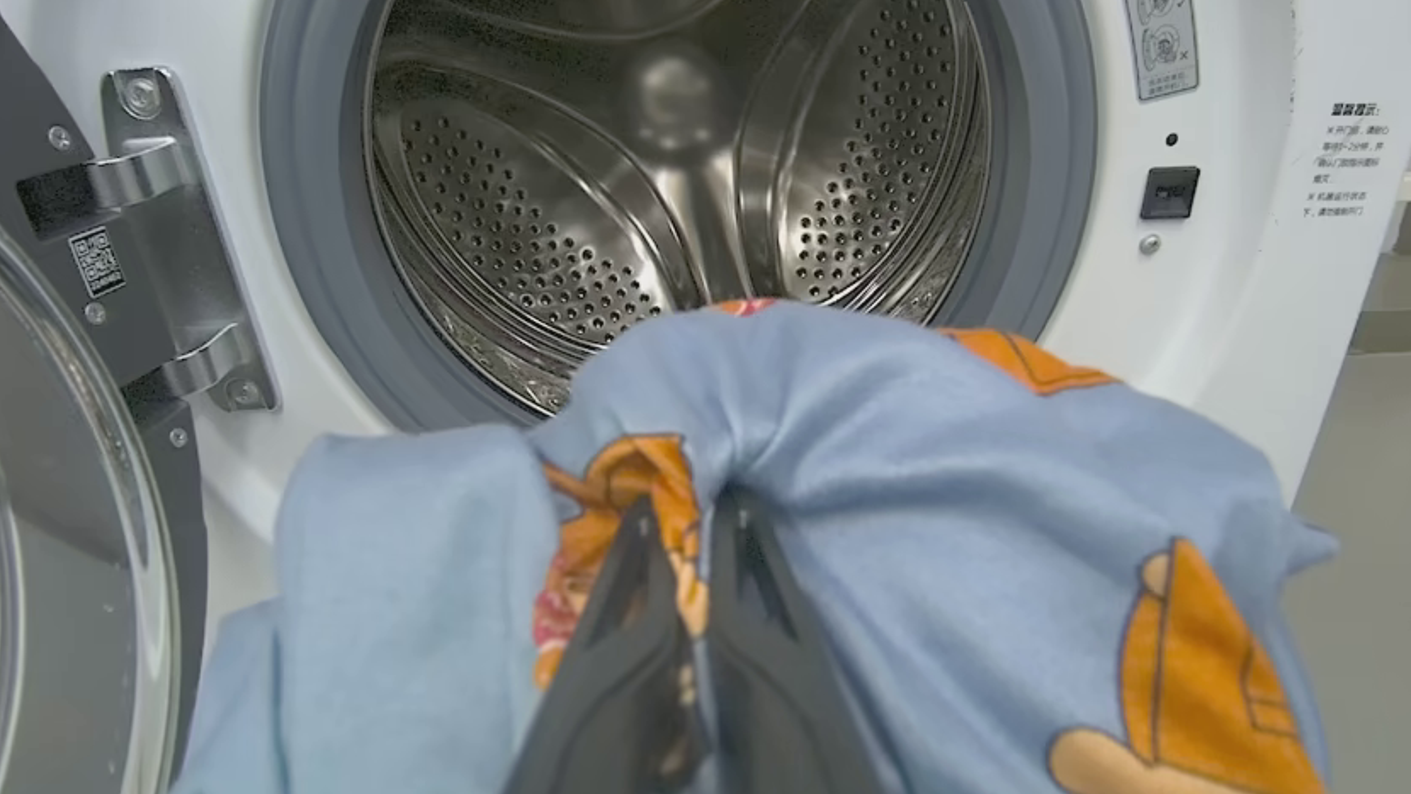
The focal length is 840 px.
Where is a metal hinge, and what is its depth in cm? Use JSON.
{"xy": [148, 179], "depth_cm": 28.3}
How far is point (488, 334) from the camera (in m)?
0.38
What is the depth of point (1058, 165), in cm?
32.9
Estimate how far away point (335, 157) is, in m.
0.31
